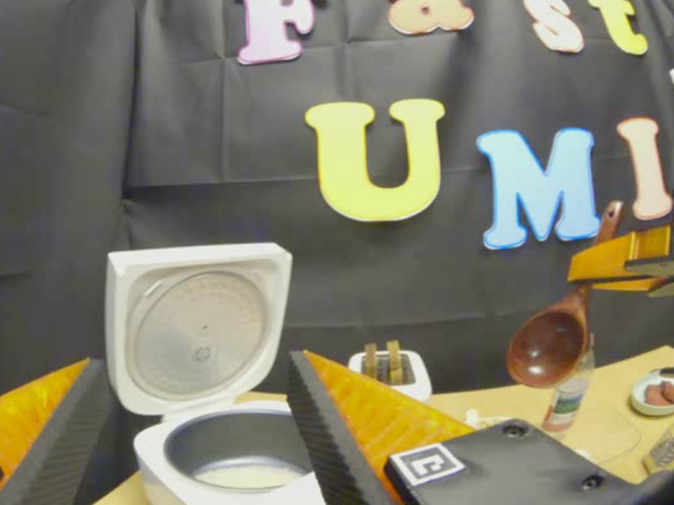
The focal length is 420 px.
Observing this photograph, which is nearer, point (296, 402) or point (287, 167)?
point (296, 402)

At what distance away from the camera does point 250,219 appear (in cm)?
100.9

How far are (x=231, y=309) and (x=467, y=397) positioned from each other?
0.67 meters

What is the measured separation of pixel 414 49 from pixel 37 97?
1.00 m

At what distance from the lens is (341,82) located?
1.00m

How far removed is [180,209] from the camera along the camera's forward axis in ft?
3.34

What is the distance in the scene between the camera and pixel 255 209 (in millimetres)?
1009

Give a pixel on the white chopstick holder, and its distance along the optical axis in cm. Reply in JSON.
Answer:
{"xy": [391, 371], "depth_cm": 69.4}

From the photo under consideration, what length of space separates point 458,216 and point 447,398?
485mm

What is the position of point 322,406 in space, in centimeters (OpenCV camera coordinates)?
(-0.1, 5.6, 12.4)

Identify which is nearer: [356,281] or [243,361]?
[243,361]

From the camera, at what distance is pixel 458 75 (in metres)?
0.97

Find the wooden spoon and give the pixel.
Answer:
(548, 342)

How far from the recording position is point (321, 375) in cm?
14.6

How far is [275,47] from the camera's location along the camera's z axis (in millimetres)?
1021

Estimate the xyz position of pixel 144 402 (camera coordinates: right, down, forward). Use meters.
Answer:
(-0.219, 0.226, 0.444)

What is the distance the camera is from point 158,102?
103.9 cm

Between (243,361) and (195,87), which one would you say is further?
(195,87)

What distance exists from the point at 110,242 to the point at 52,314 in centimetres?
29.1
